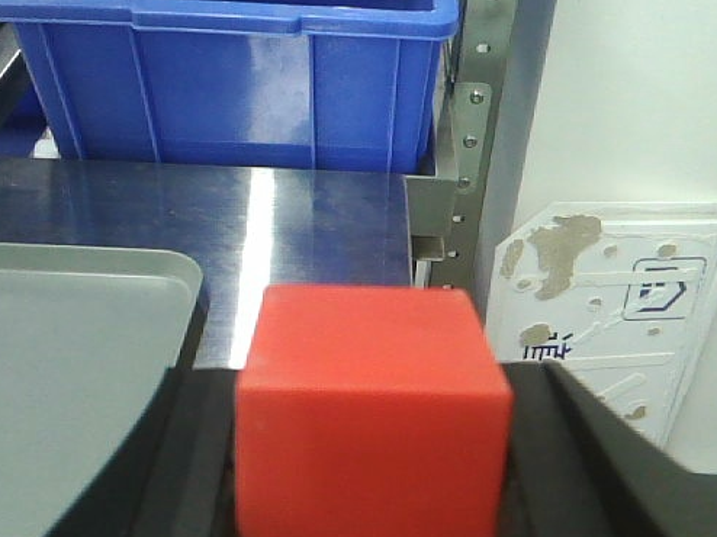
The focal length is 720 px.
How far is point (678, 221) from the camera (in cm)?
92.1
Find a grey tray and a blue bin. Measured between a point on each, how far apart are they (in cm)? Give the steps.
Grey tray: pixel (26, 389), depth ≈ 39.9 cm
Blue bin: pixel (232, 55), depth ≈ 55.0 cm
Gap in the image plane ≈ 23.5 cm
Depth gap = 55.0 - 39.9 = 15.1 cm
Straight-line distance = sqrt(gap in the image plane^2 + depth gap^2) = sqrt(23.5^2 + 15.1^2) = 27.9 cm
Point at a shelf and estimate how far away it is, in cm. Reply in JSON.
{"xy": [478, 115], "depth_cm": 74.0}
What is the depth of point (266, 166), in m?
0.624
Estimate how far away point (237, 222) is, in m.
0.545
